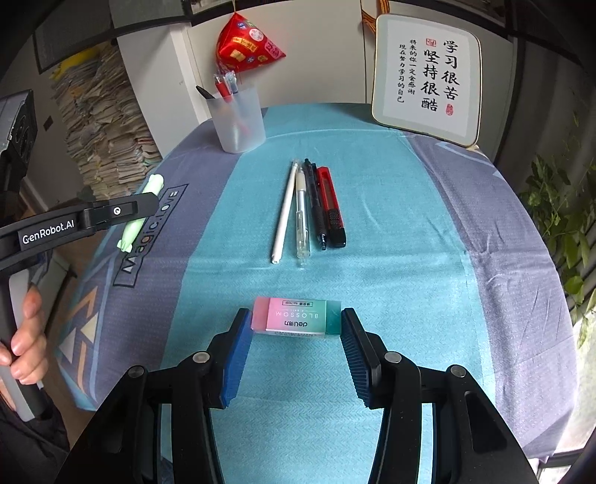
Pick the farther one: the surface at 176,159 or the surface at 431,273.
Answer:
the surface at 176,159
Which of these is closer to the viewer: the surface at 428,98 or the surface at 331,388?
Answer:
the surface at 331,388
is the surface at 372,176 further away than 60 centimeters from cam
Reply YES or NO.
Answer:
NO
Along the viewing direction, how far away is the surface at 403,164? A rough figure will do.
Answer:
25 centimeters
